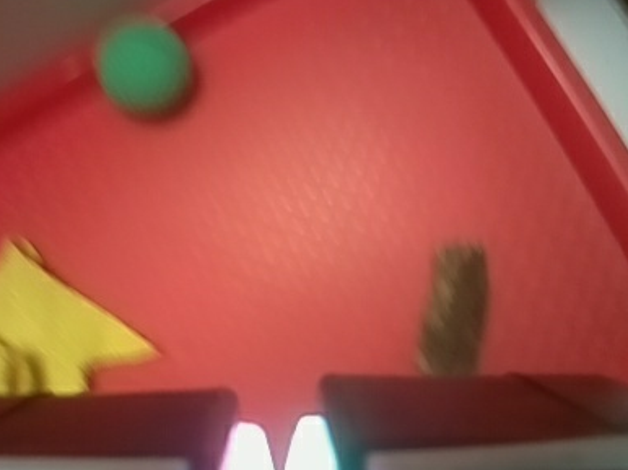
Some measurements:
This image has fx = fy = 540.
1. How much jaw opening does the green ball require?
3.8 centimeters
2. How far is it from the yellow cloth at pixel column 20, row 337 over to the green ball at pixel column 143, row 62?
12.7 centimeters
